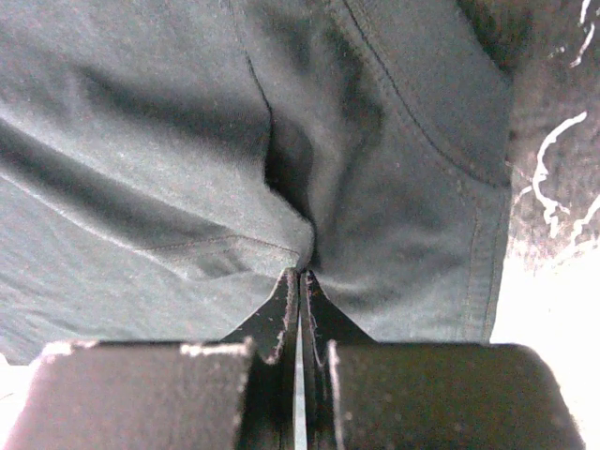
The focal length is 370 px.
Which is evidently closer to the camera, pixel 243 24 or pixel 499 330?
pixel 243 24

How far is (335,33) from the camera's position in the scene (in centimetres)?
10.3

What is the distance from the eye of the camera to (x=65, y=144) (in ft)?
0.54

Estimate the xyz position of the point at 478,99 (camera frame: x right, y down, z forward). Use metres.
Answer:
(0.050, -0.037, 0.103)

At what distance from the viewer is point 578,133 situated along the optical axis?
9.8cm

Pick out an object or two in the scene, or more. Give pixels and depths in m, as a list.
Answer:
- black t-shirt (188, 142): 0.137 m

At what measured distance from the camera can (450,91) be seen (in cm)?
10.4

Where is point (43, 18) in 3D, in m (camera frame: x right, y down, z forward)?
(-0.097, -0.079, 0.135)

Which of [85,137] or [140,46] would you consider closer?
[140,46]

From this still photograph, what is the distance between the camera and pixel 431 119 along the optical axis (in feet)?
0.36

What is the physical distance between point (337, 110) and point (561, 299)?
106 millimetres

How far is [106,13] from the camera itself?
0.410 feet

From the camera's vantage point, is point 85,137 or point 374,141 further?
point 85,137

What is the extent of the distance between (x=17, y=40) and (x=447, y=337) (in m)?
0.22

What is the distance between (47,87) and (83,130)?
0.03 m

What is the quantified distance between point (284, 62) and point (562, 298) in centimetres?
12.7

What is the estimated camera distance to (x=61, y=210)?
19.9 centimetres

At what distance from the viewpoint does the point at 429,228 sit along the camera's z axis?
0.442 ft
